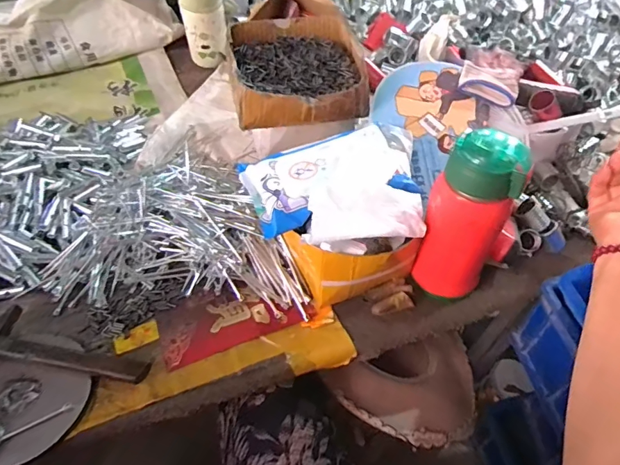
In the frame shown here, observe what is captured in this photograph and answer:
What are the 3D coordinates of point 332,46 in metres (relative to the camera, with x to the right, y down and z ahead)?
(0.032, -0.260, 0.612)

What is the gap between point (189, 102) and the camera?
0.727 meters

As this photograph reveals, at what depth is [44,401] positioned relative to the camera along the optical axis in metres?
0.433

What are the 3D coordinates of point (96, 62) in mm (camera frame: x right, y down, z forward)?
(-364, -291, 768)

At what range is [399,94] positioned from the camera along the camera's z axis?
0.577 meters

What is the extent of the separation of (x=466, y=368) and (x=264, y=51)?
0.627 m

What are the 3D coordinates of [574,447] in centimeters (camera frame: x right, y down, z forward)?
(20.9, 17.0, 33.4)

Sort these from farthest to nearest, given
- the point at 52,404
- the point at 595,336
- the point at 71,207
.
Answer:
the point at 71,207
the point at 52,404
the point at 595,336

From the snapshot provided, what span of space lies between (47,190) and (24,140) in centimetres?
10.3

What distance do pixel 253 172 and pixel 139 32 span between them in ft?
1.560

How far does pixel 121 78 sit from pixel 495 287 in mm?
671

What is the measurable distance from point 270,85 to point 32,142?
13.10 inches

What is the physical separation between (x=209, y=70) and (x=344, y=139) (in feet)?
1.338

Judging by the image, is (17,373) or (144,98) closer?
(17,373)

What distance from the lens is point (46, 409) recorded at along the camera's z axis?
0.428 m

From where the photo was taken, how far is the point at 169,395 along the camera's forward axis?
17.36 inches

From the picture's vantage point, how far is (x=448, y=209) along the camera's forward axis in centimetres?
41.6

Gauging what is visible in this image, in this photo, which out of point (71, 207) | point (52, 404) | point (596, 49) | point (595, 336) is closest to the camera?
point (595, 336)

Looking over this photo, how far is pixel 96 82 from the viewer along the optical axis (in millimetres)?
739

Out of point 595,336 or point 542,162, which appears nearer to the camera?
point 595,336

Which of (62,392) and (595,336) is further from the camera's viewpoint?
(62,392)

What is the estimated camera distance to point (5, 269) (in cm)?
52.7

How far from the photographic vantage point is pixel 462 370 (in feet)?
2.494
